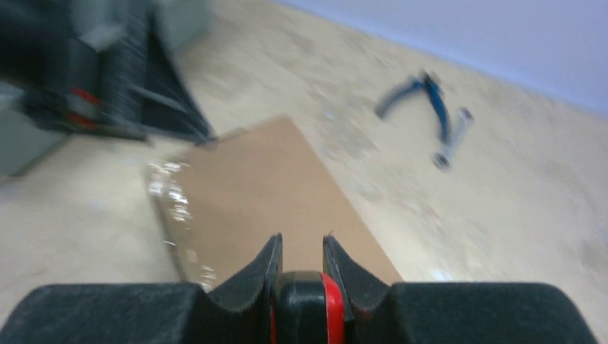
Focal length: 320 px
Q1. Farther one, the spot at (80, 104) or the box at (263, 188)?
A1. the box at (263, 188)

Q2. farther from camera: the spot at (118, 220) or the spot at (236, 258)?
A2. the spot at (118, 220)

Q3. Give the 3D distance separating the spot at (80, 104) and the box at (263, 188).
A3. approx. 193 mm

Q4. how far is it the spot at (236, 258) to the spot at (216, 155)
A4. approx. 126 mm

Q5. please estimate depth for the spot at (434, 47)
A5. approx. 620 mm

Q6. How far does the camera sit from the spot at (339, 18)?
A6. approx. 651 mm

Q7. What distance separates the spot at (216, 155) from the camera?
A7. approx. 369 mm

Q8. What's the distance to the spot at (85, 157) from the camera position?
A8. approx. 424 mm

